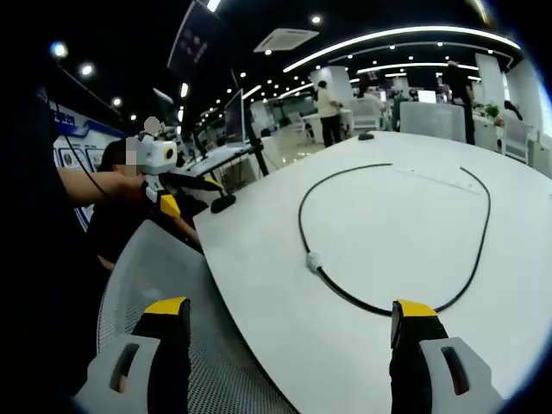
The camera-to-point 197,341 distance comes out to 190 millimeters.
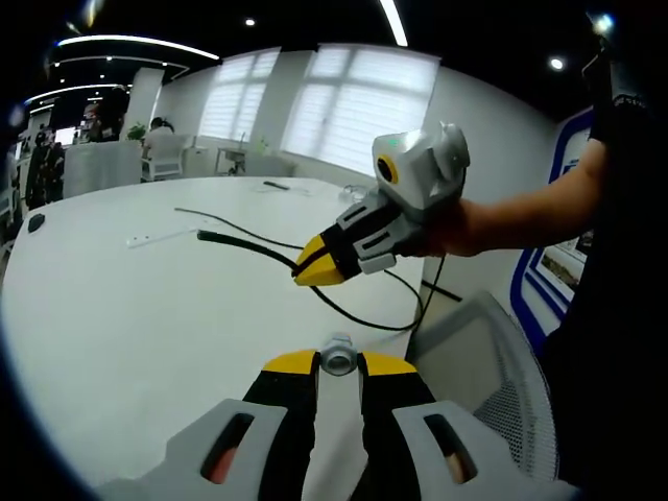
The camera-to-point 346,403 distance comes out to 232 millimeters.
